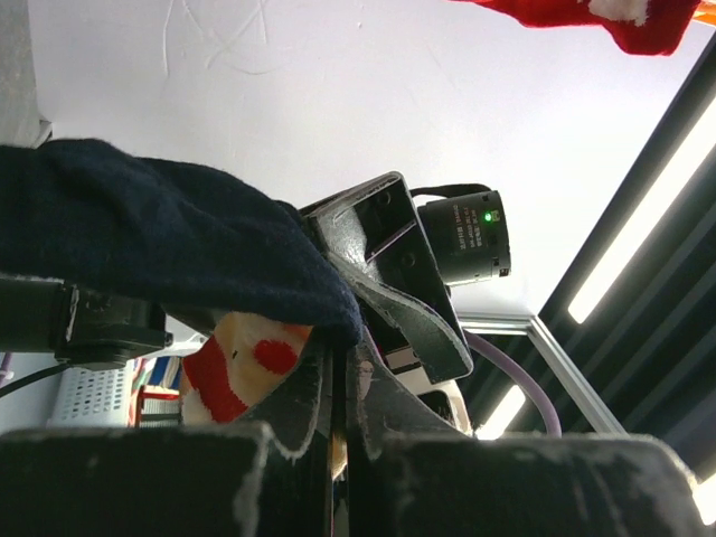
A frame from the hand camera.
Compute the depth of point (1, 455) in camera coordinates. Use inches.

1.3 in or so.

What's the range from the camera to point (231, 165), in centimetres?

Around 69.5 cm.

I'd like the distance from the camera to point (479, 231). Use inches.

I'd say 11.6 in.

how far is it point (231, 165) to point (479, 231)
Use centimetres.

It comes to 49.2 cm.

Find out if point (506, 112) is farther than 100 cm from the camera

No.

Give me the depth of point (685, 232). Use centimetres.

About 196.0 cm.

